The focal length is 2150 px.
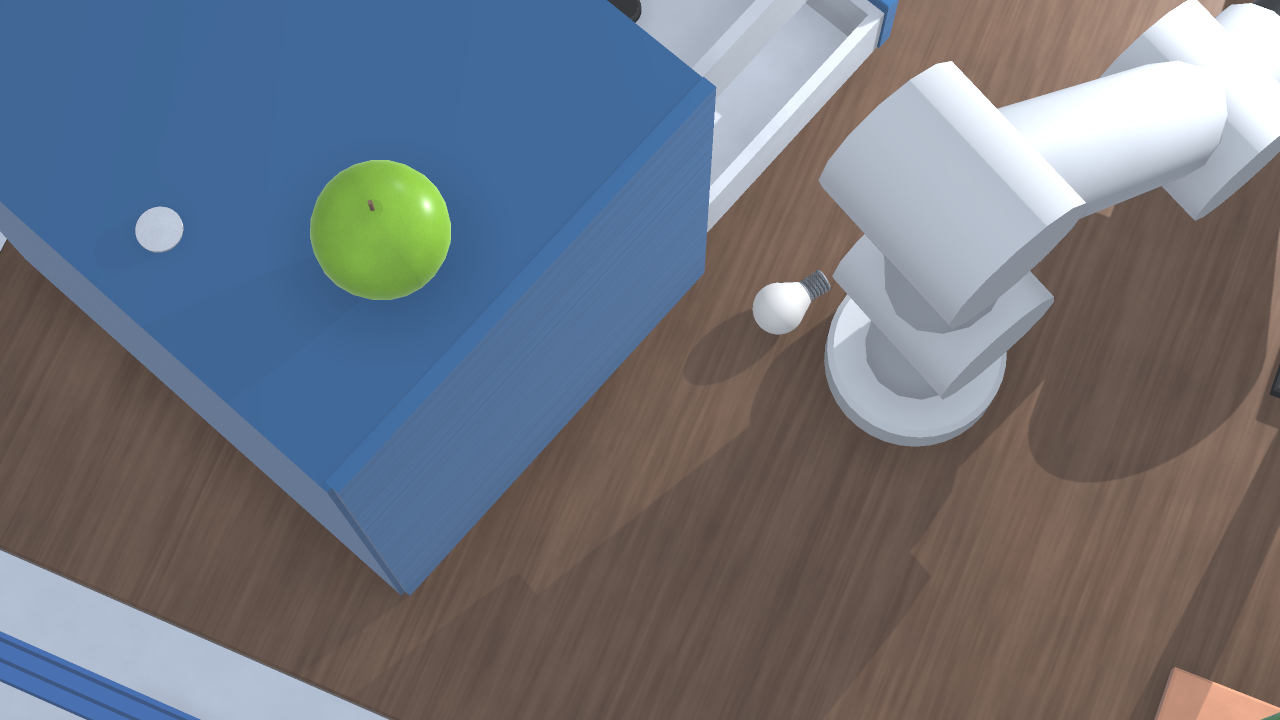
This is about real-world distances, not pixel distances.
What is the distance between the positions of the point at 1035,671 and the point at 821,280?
29.9 centimetres

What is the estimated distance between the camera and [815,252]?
1.51m

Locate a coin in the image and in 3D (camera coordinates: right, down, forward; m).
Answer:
(159, 229), at (-0.259, -0.070, 1.162)

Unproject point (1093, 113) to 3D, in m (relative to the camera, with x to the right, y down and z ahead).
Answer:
(0.245, -0.133, 1.165)

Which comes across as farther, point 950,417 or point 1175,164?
point 950,417

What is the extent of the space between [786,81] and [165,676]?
3.730ft

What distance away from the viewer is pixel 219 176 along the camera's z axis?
117.2 centimetres

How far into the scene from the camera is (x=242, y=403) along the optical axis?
113.8cm

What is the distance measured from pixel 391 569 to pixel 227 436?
16.8 cm

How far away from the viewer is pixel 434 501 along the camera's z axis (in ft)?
4.31

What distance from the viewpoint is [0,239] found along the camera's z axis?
2453mm

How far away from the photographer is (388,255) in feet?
3.59

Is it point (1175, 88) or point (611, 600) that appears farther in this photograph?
point (611, 600)

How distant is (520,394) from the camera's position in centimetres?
130.6

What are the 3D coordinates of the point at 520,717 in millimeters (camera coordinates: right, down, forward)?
(-79, 236, 1424)

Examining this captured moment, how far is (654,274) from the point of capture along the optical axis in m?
1.38

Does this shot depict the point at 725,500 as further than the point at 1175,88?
Yes

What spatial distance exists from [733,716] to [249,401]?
0.45 metres
